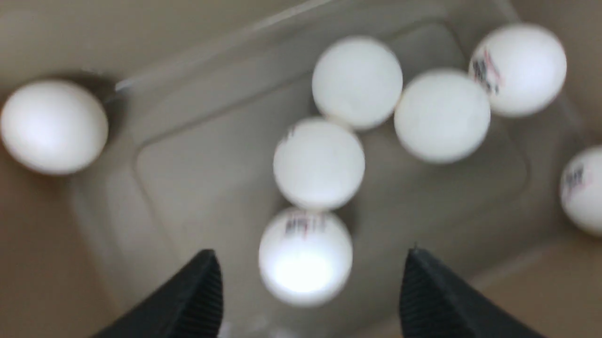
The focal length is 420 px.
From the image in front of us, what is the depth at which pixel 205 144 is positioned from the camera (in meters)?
0.208

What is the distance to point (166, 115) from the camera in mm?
209

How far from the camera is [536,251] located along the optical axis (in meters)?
0.203

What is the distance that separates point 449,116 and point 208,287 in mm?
125

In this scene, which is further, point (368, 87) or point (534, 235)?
point (534, 235)

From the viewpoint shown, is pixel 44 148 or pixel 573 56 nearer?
pixel 44 148

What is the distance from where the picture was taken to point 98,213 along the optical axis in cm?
20.3

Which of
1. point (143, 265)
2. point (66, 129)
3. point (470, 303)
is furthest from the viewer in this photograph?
point (143, 265)

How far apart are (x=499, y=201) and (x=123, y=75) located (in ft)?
0.638

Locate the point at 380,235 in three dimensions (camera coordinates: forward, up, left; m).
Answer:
(0.206, -0.030, -0.038)

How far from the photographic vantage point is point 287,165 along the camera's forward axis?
18.6 cm

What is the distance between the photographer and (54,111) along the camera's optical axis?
0.171 metres

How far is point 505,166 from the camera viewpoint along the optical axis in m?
0.211

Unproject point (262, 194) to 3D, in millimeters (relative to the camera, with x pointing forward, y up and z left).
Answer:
(206, -10, 20)

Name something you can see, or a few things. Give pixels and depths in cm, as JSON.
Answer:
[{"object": "printed ball", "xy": [305, 256], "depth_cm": 17.1}]

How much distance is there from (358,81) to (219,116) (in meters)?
0.071

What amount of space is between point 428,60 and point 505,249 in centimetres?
10.1

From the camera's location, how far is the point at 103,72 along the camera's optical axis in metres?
0.204
